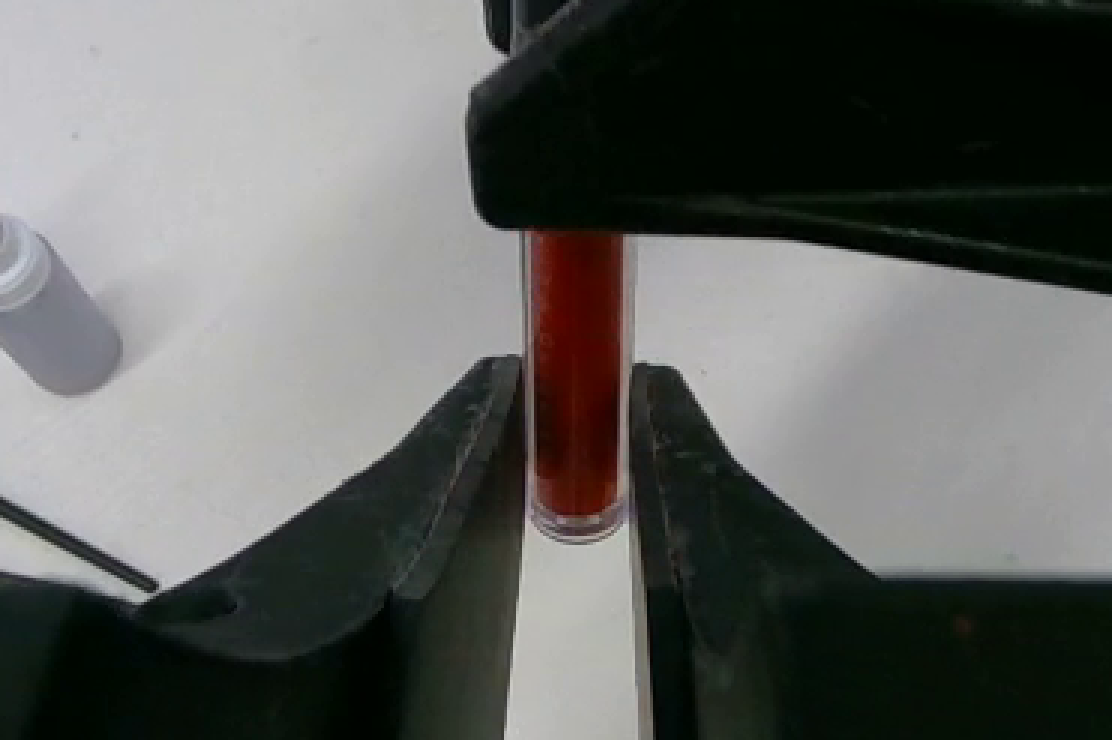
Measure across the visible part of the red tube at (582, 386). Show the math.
Real size ~ 1.1 cm
Opposite edges: (529, 386), (624, 386)
Size in the image = 624 - 529 = 95 px
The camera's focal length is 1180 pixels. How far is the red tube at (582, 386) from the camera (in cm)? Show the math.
Distance = focal length * real size / size in the image = 1180 * 1.1 / 95 = 13.7 cm
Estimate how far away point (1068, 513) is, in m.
0.43
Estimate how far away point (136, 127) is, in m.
0.45
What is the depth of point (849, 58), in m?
0.09
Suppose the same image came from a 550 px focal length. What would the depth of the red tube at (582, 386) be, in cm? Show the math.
Distance = focal length * real size / size in the image = 550 * 1.1 / 95 = 6.4 cm
